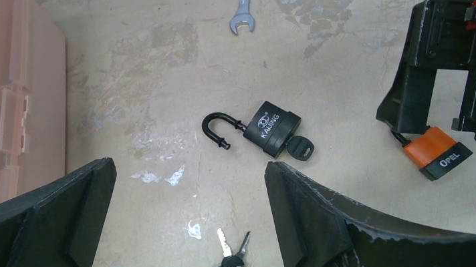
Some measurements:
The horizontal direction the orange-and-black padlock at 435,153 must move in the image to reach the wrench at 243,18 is left.
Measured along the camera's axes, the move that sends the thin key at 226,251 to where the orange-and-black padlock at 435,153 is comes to 0.215 m to the right, 0.116 m up and 0.031 m back.
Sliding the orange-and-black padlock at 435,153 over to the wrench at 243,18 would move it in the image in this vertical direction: up.
